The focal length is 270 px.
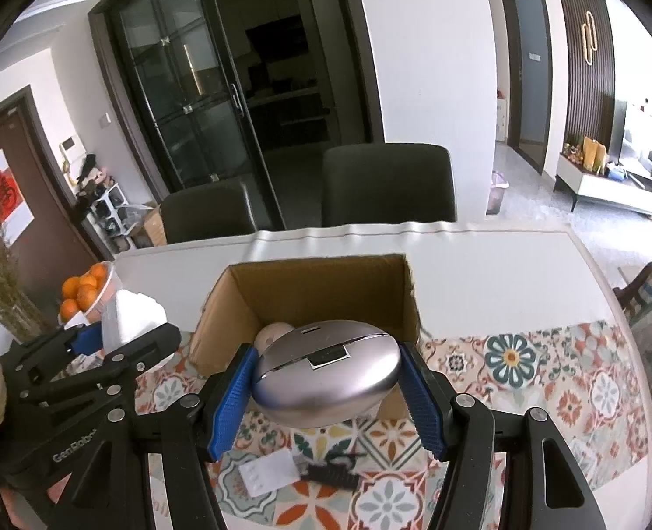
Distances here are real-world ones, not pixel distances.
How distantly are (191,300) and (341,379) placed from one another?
54.4 centimetres

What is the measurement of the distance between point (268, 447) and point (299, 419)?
28.8 centimetres

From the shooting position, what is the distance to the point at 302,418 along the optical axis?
0.293 ft

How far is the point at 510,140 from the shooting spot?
103.88 inches

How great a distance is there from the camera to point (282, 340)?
0.111 m

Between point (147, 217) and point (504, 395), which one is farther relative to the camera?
point (147, 217)

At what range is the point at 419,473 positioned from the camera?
24.0cm

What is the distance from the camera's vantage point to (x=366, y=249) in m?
0.550

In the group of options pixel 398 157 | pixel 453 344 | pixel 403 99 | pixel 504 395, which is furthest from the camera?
pixel 403 99

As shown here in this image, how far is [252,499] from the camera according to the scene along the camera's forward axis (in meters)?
0.242

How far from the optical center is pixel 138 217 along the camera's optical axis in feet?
5.157

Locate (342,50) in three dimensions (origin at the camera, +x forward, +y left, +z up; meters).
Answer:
(1.074, -0.086, 1.116)

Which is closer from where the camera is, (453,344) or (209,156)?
(453,344)

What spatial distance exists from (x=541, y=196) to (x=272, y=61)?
3.089 meters

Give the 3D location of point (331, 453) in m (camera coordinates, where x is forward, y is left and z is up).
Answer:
(0.283, -0.006, -0.238)

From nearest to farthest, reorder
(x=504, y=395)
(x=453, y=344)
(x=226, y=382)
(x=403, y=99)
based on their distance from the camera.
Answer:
(x=226, y=382)
(x=504, y=395)
(x=453, y=344)
(x=403, y=99)

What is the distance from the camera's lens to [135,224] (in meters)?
1.566

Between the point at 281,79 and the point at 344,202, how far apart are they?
2.726 m

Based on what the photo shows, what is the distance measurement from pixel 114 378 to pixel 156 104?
186.9 centimetres

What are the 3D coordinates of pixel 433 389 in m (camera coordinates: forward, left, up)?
(0.079, -0.036, -0.042)

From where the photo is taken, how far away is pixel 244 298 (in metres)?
0.382

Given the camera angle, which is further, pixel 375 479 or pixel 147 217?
pixel 147 217

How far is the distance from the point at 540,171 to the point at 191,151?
318.8 centimetres
